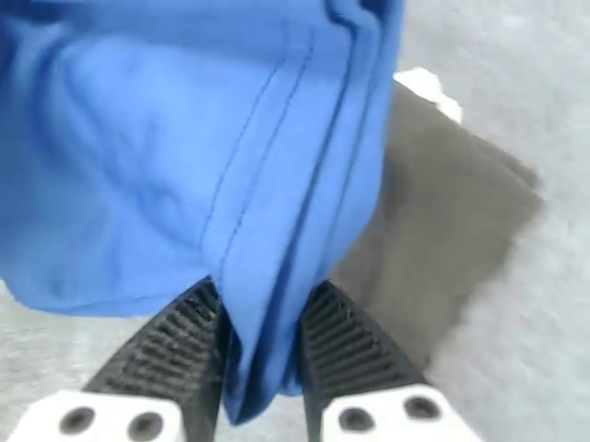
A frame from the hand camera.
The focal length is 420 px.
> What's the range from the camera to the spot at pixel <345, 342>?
3.8 in
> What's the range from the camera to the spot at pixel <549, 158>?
11.4 in
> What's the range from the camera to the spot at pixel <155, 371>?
3.4 in
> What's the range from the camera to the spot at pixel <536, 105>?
11.2 in
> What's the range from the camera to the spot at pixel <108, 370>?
3.3 in
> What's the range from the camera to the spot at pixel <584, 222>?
11.6 in
